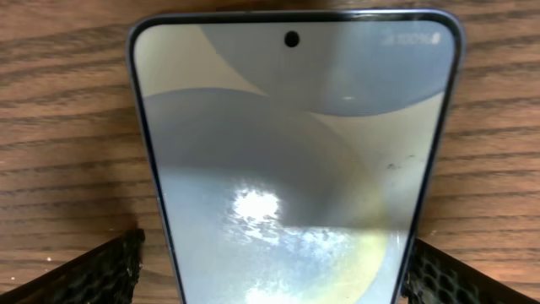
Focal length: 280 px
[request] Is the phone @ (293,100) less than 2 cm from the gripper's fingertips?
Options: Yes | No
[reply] No
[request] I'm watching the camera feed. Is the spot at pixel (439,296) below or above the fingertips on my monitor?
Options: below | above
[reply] below
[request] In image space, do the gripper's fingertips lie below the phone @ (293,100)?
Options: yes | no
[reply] yes
